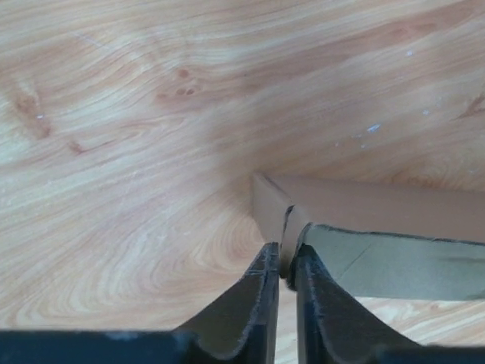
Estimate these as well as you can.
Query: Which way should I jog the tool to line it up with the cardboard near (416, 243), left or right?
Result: Right, as far as I can tell.
